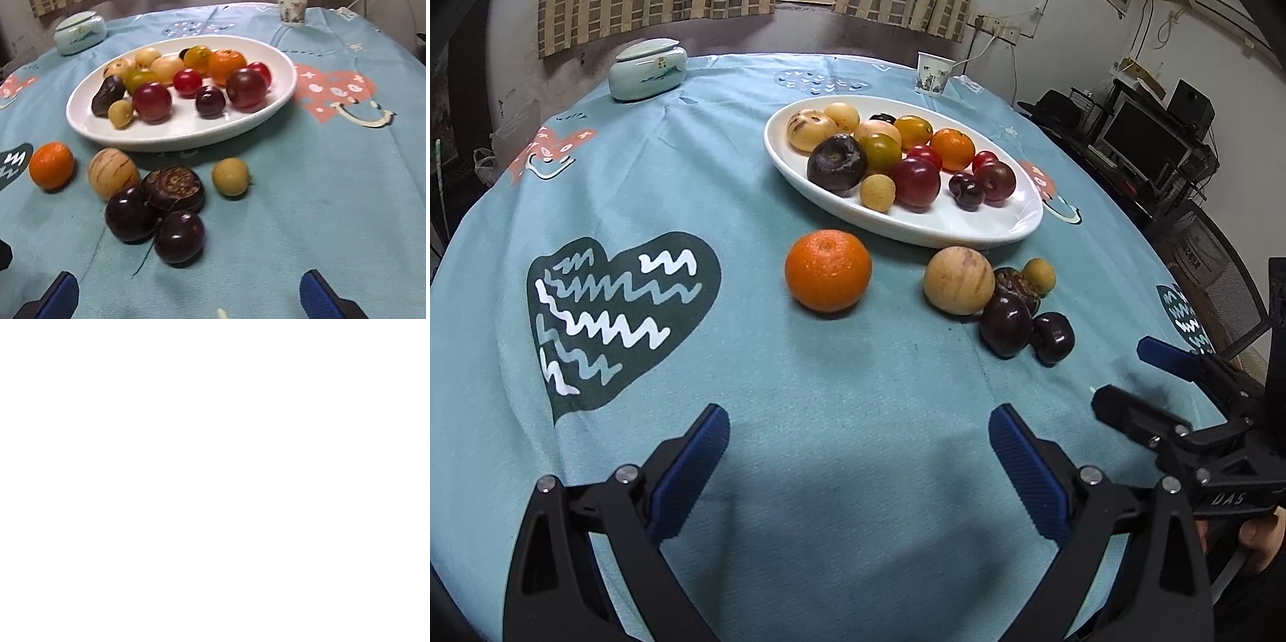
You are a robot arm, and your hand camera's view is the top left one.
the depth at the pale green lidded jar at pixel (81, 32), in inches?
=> 19.2 inches
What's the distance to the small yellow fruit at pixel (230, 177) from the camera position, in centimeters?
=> 17.6 centimeters
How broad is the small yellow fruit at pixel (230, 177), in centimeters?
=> 2.6 centimeters
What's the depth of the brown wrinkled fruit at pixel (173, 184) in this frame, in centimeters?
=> 17.8 centimeters
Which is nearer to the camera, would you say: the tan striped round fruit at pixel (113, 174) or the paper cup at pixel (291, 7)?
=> The tan striped round fruit
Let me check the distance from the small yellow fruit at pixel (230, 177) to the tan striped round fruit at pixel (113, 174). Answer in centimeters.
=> 7.9 centimeters
